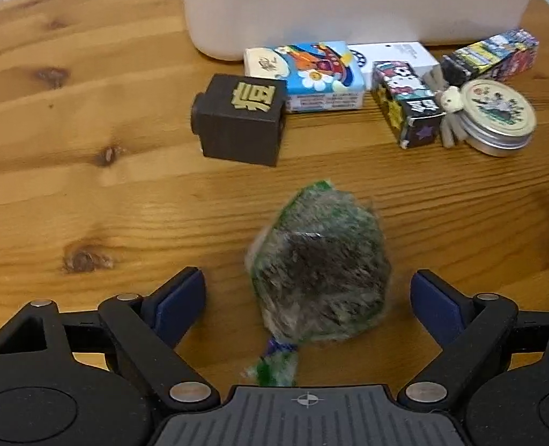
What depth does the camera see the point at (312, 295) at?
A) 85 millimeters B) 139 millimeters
B
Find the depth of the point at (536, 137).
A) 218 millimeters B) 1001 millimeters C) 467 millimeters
A
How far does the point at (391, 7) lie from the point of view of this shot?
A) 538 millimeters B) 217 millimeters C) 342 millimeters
B
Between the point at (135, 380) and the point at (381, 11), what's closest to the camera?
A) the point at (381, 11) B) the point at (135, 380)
B
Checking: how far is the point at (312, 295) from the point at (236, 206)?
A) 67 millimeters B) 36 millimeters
A
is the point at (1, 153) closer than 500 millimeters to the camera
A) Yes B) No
A
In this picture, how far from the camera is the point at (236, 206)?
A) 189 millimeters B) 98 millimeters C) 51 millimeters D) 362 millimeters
A
